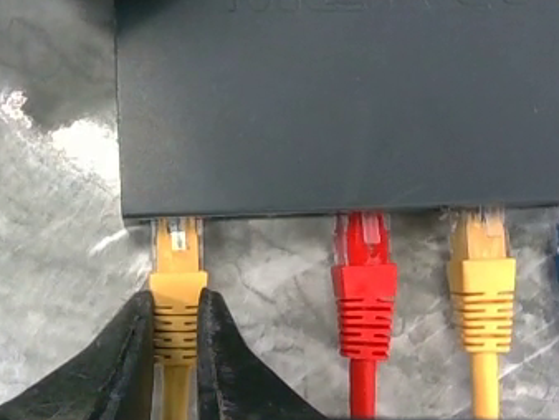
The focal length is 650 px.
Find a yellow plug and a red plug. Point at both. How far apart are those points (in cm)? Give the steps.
Yellow plug: pixel (480, 272), depth ~ 15.2 cm
Red plug: pixel (363, 272), depth ~ 15.2 cm
Offset in the image plane ~ 2.8 cm
Depth offset = 15.2 - 15.2 = 0.0 cm
Total distance = sqrt(offset in the image plane**2 + depth offset**2) = sqrt(2.8**2 + 0.0**2) = 2.8 cm
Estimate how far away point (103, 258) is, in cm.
16.0
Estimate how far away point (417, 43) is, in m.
0.147
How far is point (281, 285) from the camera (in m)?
0.163
